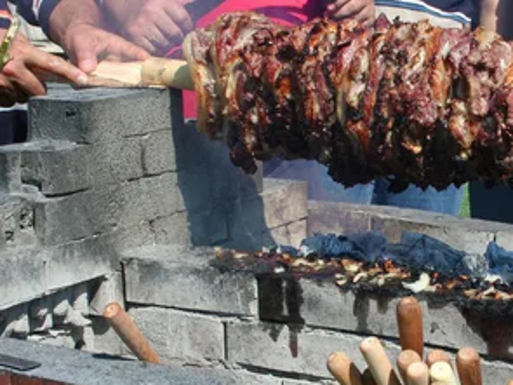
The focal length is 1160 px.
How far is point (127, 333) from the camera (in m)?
3.15
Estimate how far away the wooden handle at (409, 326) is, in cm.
261.7
